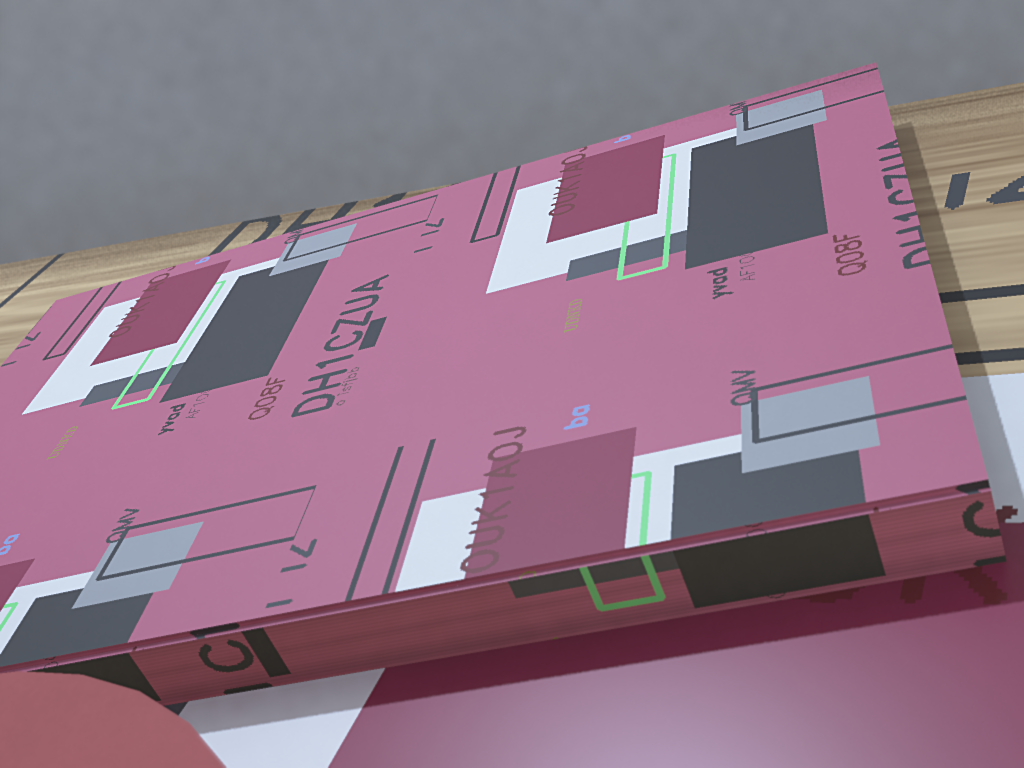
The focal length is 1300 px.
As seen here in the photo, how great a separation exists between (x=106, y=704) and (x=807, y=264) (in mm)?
135

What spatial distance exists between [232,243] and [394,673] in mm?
202

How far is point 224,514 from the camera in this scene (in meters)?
0.212

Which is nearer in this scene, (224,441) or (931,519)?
(931,519)

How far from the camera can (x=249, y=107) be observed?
2.072 feet

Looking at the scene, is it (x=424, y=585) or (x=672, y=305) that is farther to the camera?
(x=672, y=305)

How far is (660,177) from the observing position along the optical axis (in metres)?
0.261

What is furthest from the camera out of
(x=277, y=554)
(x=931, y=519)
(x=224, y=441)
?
(x=224, y=441)

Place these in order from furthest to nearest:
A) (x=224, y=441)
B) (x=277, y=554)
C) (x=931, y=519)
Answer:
(x=224, y=441) → (x=277, y=554) → (x=931, y=519)

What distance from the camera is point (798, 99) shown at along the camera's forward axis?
26.9 cm

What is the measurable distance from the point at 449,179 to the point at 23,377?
34.2 cm

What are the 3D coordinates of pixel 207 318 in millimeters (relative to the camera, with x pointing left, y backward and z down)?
(67, -285, -14)

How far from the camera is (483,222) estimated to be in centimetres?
27.4

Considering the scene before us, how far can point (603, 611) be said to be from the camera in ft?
0.569

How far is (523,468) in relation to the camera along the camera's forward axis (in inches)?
7.55

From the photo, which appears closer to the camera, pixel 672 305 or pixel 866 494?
pixel 866 494

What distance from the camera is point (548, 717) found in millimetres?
166

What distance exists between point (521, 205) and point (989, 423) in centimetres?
12.1

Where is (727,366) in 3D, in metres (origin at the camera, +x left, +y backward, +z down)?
(-0.032, -0.195, -0.003)

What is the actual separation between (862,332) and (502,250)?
0.293ft

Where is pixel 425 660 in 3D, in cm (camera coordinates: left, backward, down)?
(1.2, -18.3, 3.9)

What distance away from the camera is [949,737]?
142 millimetres
